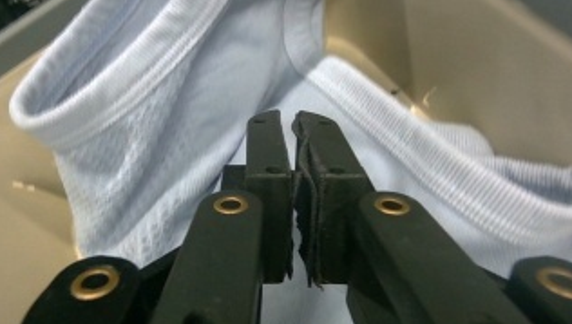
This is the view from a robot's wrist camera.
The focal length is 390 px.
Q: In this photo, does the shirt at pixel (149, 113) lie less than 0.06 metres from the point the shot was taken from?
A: no
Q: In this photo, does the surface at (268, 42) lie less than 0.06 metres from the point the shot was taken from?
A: no
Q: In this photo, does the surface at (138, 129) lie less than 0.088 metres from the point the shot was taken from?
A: no
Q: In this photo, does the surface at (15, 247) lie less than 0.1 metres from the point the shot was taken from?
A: no
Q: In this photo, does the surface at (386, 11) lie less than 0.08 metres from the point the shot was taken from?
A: no
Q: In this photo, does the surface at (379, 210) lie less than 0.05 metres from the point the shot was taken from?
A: no
